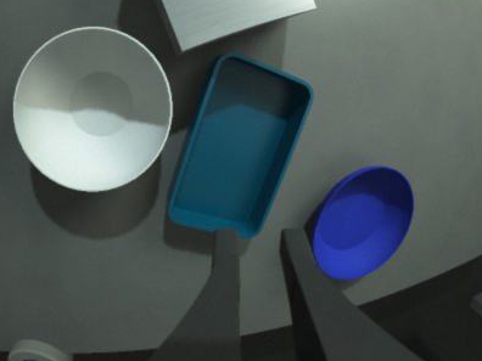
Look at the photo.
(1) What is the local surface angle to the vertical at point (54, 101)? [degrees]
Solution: 51
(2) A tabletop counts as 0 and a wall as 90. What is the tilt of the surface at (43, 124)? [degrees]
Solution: 53
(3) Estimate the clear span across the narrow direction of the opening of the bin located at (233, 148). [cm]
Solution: 8.3
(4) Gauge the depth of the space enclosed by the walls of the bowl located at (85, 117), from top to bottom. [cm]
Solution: 5.0
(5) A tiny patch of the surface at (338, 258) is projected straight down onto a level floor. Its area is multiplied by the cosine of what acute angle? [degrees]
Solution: 42
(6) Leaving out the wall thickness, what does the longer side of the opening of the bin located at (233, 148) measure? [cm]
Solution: 14.5
